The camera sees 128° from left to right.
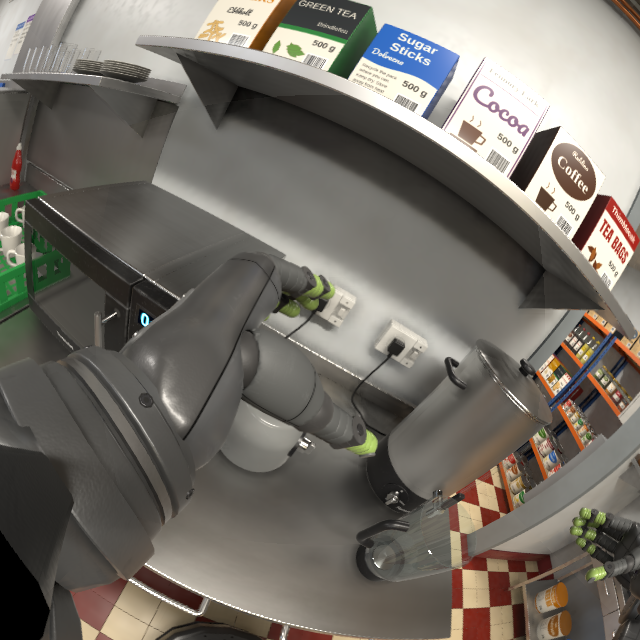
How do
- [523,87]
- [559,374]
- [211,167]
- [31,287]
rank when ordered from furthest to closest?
[559,374]
[211,167]
[31,287]
[523,87]

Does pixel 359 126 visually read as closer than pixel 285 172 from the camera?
Yes

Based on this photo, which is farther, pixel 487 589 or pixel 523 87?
pixel 487 589

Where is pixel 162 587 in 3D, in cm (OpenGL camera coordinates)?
(-63.8, -108.4, -66.6)

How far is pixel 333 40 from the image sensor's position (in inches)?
13.26

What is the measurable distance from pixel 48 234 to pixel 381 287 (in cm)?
75.2

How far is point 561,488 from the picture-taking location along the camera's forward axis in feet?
3.541

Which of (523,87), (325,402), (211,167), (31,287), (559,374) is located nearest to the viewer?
(325,402)

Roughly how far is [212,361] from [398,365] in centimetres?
78.4

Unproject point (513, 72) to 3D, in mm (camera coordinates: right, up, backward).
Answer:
(474, 607, -395)

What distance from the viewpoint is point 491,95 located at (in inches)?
12.95

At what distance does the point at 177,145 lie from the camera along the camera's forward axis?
25.48 inches

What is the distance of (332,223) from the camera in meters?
0.675

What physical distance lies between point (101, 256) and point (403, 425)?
66.4 centimetres

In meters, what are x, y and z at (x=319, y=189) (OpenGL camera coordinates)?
(-0.001, 0.316, -0.644)

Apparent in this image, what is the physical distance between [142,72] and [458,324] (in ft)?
3.568

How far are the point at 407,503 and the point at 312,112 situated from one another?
0.933 meters

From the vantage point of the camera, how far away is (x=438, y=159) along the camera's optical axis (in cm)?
38.3

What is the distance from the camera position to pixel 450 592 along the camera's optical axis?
39.8 cm

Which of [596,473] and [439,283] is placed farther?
[596,473]

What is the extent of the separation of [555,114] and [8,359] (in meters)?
1.387

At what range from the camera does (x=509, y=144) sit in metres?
0.359

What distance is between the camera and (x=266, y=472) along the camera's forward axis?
51.5cm
